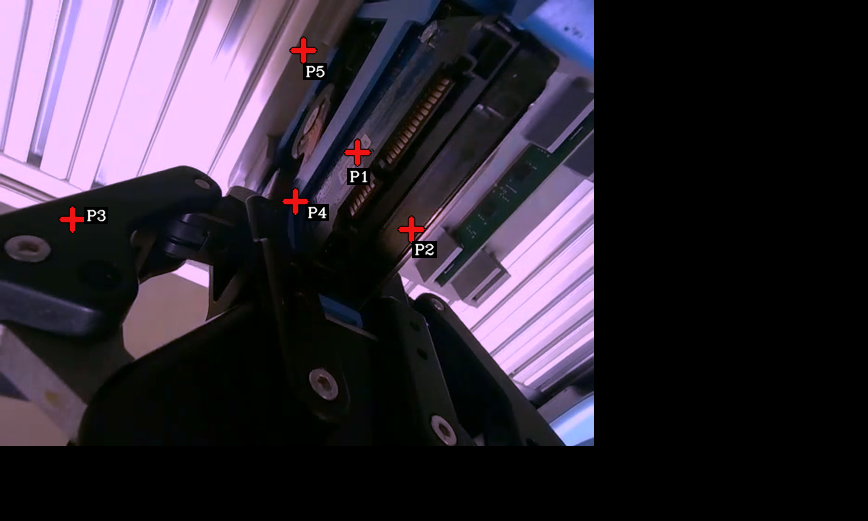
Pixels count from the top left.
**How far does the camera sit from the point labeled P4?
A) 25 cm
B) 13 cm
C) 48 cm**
B

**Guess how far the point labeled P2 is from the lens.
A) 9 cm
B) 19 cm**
A

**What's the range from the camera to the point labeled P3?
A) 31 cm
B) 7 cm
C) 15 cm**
B

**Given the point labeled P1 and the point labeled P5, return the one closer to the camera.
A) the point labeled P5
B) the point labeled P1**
B

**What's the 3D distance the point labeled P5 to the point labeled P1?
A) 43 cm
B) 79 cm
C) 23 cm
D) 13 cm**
D

